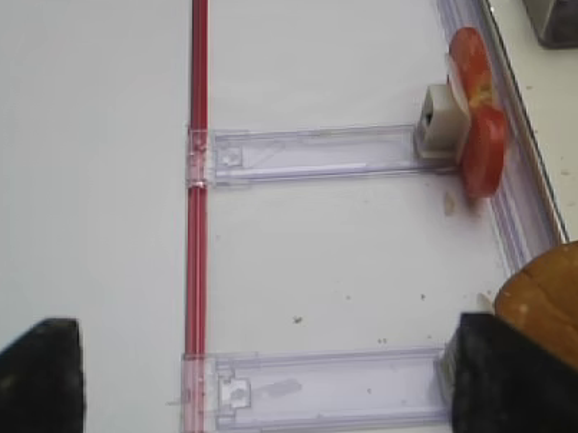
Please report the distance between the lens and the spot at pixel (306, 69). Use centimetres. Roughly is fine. Maybe 44 cm.
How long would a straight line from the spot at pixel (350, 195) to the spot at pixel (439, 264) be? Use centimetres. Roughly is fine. roughly 6 cm
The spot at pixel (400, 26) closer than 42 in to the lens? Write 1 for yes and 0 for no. 1
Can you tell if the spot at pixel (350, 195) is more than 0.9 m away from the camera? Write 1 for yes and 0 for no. 0
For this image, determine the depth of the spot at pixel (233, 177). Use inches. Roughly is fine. Around 16 in.
